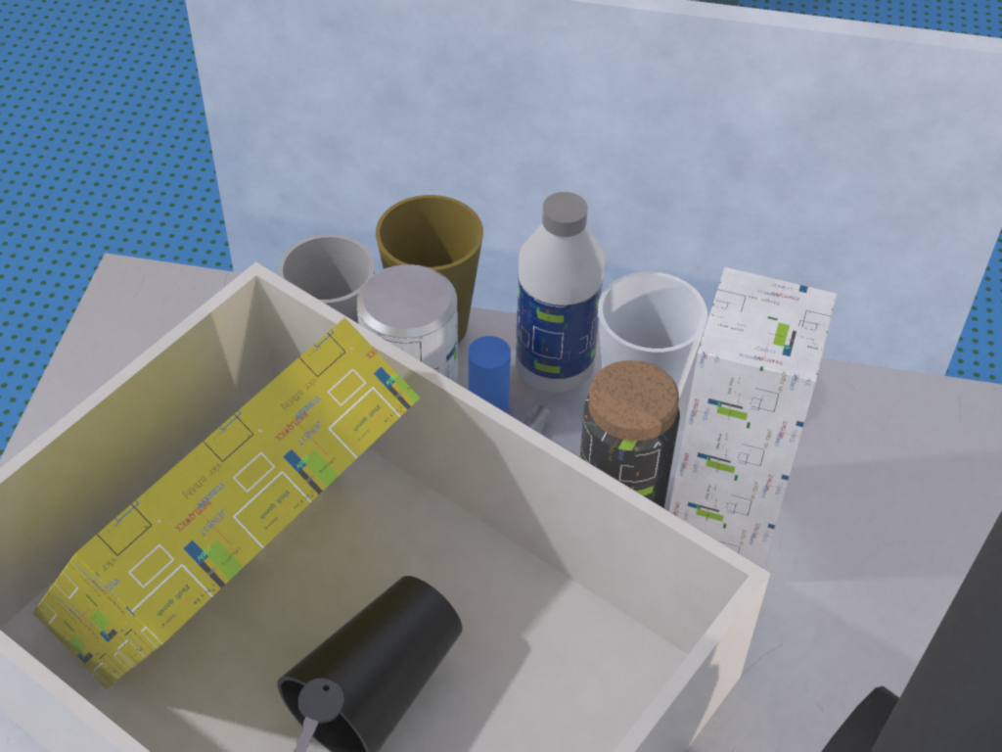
If I drew a straight line from the cup at pixel (377, 664) to the box at pixel (222, 504), how long would it be?
5.2 inches
What's the range from the camera to the box at pixel (222, 504)?
31.5 inches
Which is closest to the camera between the cup at pixel (377, 664) and point (503, 88)?
the cup at pixel (377, 664)
What's the z-distance of point (362, 444) from the camera?
33.3 inches
Compute the norm of the vector from the cylinder at pixel (490, 370) to the jar at pixel (632, 426).
6.3 inches
Which is at a greater distance from the camera, point (472, 214) or the jar at pixel (632, 426)?
point (472, 214)
